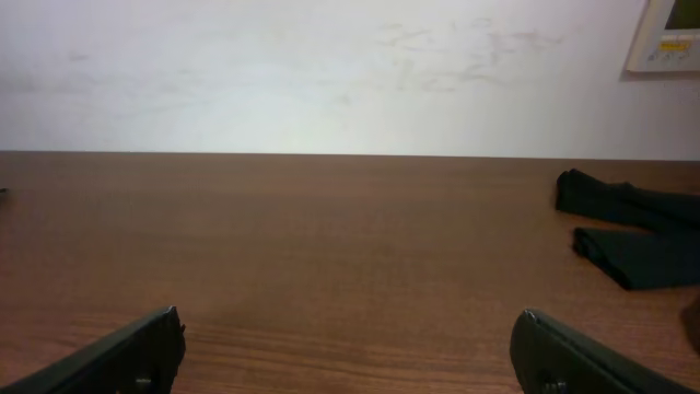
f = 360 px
the fabric near (650, 261) offset from the jaw tips along pointing direction ... 8.9 inches
the fabric near (650, 261) sideways distance from gripper ... 12.0 inches right
